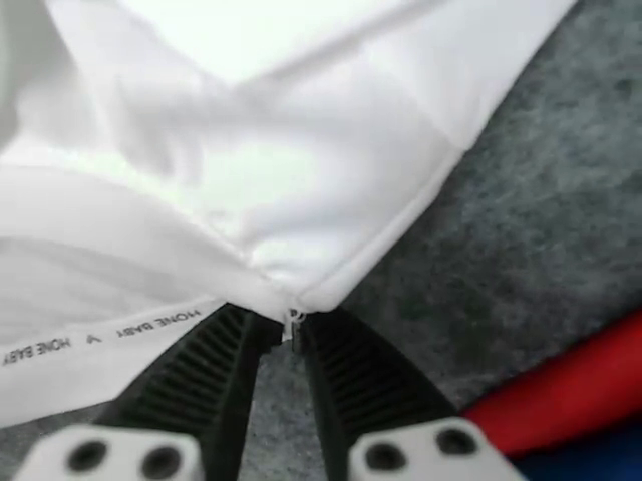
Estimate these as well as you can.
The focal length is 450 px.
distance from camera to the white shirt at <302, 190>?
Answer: 93 mm.
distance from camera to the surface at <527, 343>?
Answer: 113 mm.
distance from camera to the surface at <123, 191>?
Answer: 101 mm.
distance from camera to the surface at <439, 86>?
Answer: 80 mm.
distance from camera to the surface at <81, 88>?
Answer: 91 mm.
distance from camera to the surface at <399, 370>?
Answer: 92 mm.
